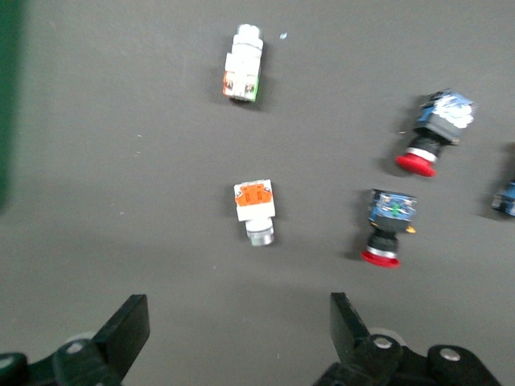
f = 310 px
Q1. How far forward until the jaws are level with the orange accent at pixel (253, 195)? No need to be exact.
A1. The forward distance from the fingertips along the gripper's axis to the orange accent at pixel (253, 195) is 15 centimeters.

Q2. To center the orange accent at pixel (253, 195) on the gripper's axis, what sideways and vertical motion is required? No need to be exact.
A2. Getting the TCP in line with the orange accent at pixel (253, 195) takes 0 centimeters to the right and 5 centimeters up.

